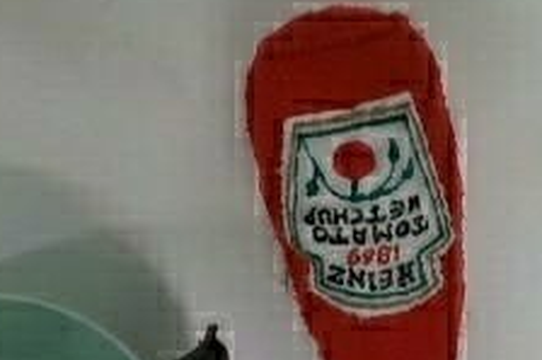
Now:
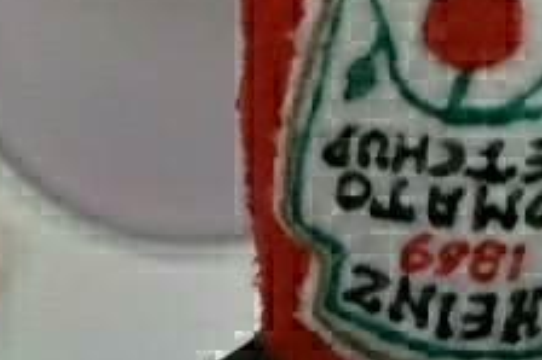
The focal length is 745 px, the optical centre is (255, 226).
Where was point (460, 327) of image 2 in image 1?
moved
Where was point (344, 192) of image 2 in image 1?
moved
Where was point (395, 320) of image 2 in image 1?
moved
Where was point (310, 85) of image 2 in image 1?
moved
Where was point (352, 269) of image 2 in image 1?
moved
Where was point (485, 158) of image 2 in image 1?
moved
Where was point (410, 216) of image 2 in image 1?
moved
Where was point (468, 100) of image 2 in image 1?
moved
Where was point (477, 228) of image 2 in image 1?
moved
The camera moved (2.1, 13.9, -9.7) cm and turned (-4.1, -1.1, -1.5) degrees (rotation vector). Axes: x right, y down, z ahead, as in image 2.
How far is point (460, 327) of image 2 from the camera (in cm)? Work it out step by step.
Same point in image 1: it moved, so can't triangulate
Depth by eye ≈ 13.5 cm
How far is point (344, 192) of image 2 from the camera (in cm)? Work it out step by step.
Same point in image 1: it moved, so can't triangulate
Depth by eye ≈ 13.0 cm
